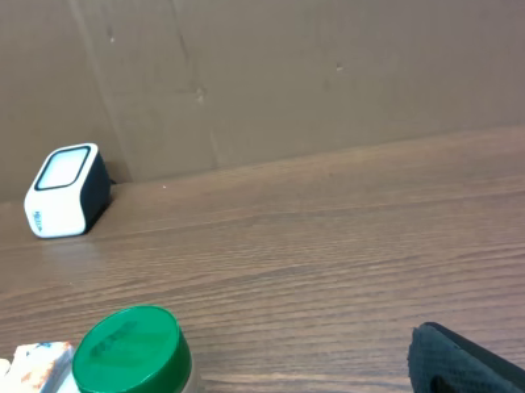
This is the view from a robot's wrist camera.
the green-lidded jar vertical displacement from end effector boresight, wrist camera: Down: 0.115 m.
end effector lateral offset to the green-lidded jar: Left: 0.038 m.
